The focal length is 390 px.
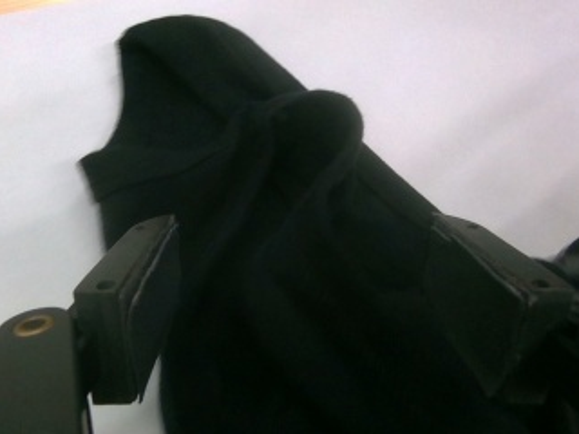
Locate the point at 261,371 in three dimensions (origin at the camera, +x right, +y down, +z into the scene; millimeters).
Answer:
(-10, 53, 133)

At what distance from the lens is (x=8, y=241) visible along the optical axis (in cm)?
13.8

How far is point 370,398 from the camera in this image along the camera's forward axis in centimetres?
12.9

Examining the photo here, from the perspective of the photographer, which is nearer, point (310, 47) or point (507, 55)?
point (310, 47)

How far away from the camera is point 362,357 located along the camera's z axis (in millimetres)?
134

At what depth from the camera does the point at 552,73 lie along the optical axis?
0.930 feet

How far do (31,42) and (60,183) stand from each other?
0.079 metres

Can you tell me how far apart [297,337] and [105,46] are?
0.165 metres

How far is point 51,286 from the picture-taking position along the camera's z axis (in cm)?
13.6

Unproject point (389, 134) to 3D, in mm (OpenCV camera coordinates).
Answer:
(54, -44, 215)

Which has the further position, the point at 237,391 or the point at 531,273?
the point at 237,391

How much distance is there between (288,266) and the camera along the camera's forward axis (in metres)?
0.151

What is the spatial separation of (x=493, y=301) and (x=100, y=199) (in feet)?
0.454

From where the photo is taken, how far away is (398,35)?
0.256 m

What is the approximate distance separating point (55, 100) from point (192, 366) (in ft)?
0.428

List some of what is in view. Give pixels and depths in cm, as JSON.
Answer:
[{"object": "garment", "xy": [288, 207], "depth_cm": 16.8}]

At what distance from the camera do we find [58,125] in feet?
0.535

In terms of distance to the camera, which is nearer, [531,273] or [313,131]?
[531,273]
